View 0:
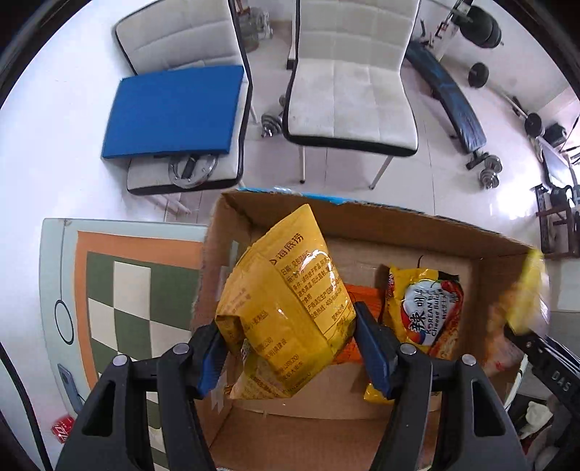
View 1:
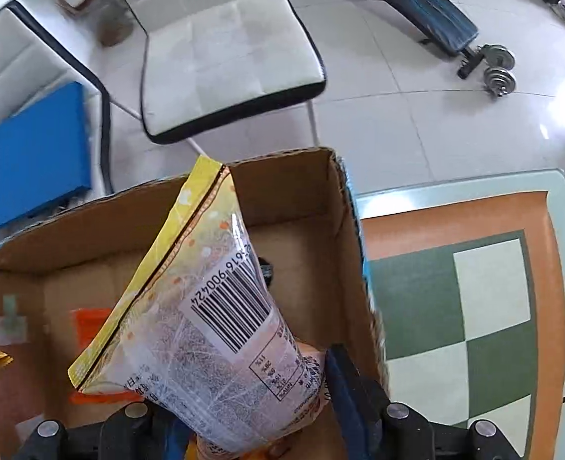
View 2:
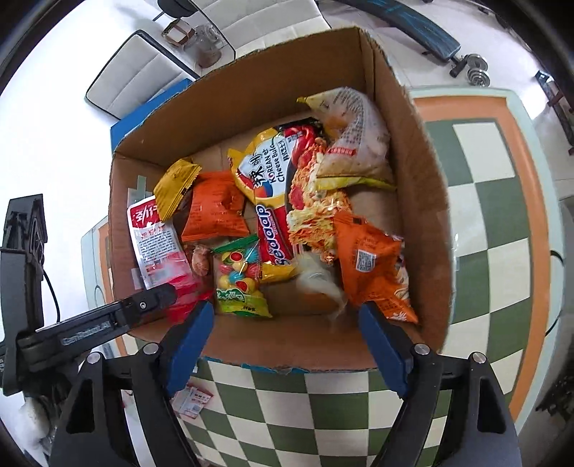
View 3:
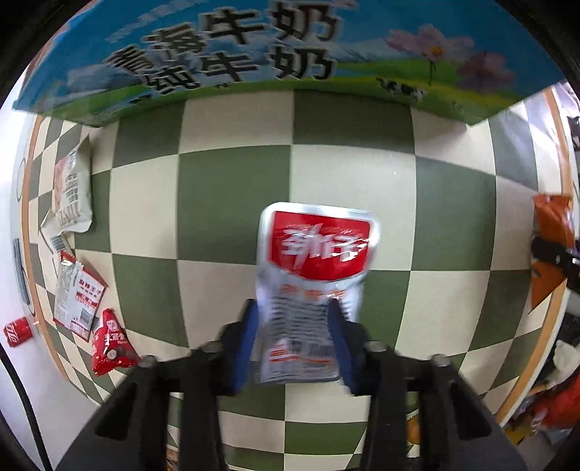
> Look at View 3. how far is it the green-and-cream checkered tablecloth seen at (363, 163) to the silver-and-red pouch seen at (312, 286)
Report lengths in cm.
~9 cm
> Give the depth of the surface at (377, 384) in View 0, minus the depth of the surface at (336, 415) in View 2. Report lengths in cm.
-17 cm
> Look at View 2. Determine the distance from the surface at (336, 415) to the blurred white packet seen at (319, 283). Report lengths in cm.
~20 cm
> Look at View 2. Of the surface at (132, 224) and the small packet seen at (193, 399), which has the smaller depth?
The surface at (132, 224)
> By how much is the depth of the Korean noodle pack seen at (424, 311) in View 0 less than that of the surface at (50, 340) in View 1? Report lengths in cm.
6 cm
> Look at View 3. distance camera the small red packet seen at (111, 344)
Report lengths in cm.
~19 cm
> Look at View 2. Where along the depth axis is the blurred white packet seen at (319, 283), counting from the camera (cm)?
~22 cm
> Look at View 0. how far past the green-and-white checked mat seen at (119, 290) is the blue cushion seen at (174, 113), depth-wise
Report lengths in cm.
~24 cm
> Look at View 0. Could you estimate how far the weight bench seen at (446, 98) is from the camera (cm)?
~87 cm
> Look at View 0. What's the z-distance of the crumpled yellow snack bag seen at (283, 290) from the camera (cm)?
~9 cm
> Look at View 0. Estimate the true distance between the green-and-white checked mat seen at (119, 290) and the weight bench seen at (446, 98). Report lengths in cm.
~168 cm
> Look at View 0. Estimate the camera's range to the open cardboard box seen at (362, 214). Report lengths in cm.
~16 cm
